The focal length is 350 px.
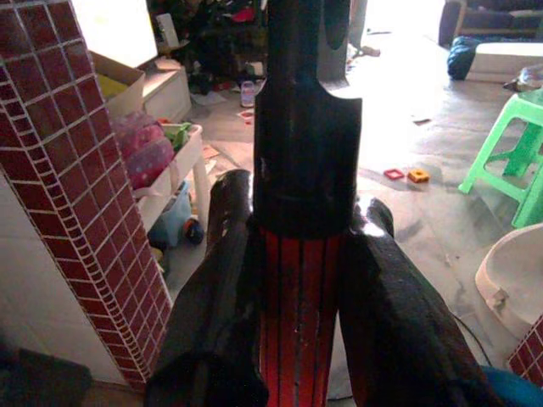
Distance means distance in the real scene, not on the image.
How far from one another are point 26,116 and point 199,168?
71.6cm

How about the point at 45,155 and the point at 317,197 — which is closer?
the point at 317,197

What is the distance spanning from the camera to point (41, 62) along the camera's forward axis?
1.375 feet

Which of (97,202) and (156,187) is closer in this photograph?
(97,202)

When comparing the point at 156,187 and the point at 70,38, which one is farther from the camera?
the point at 156,187

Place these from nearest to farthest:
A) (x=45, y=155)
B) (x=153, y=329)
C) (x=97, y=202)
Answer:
(x=45, y=155), (x=97, y=202), (x=153, y=329)

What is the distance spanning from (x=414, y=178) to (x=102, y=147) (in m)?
1.26

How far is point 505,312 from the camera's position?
90.4 cm

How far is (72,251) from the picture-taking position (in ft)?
1.69

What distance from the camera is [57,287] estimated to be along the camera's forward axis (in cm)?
59.3

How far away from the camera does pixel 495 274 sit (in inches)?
38.35

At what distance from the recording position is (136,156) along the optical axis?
0.80m

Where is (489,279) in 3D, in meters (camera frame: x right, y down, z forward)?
(0.601, 0.215, 0.962)

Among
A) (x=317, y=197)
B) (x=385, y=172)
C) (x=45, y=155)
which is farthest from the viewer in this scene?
(x=385, y=172)

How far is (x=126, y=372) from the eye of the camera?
74.9 centimetres

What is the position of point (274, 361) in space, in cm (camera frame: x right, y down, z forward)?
(0.0, 4.2, 9.2)

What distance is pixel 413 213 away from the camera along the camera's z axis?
1304mm

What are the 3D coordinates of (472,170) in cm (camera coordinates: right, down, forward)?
(76.3, -12.3, 133.2)

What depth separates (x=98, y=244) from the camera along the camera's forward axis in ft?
1.81

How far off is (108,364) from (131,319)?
0.18 m

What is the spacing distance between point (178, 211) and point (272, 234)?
114.7cm

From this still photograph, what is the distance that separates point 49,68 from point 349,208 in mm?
495

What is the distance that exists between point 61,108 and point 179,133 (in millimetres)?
563
